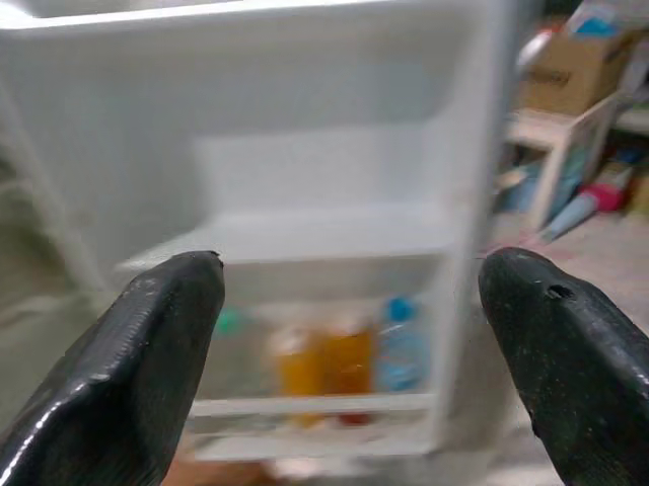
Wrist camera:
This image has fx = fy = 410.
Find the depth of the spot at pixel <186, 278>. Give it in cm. That's 7.8 centimetres.
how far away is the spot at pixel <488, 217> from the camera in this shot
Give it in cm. Approximately 33.5 centimetres.
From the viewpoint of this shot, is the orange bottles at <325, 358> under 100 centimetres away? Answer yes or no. Yes
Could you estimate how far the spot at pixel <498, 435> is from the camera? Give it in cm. It's roughly 83.6 centimetres from the lens.
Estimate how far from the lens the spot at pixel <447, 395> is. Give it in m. I'd say 0.469 metres.
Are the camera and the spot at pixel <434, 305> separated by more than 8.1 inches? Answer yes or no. Yes
